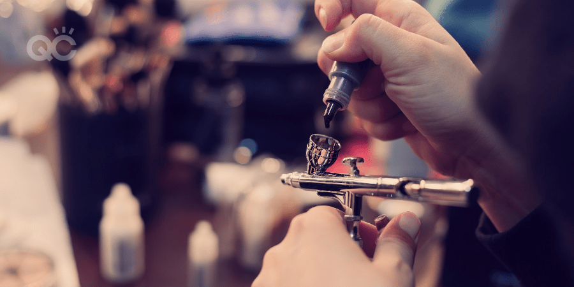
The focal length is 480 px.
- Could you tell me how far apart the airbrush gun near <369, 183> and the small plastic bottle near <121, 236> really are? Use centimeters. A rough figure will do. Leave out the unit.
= 30
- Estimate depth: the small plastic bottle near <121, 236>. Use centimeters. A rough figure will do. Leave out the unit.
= 49
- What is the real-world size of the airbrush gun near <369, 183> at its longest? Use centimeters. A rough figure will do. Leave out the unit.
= 13
